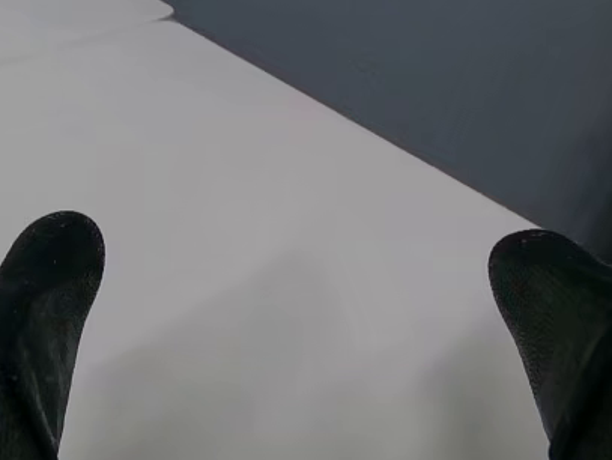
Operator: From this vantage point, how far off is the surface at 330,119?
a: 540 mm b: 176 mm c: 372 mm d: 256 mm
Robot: d: 256 mm
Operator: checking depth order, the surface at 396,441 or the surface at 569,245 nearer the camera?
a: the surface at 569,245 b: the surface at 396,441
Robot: a: the surface at 569,245
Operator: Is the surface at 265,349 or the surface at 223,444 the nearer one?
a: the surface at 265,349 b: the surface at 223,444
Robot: b: the surface at 223,444
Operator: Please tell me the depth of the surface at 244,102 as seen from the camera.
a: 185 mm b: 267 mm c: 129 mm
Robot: b: 267 mm
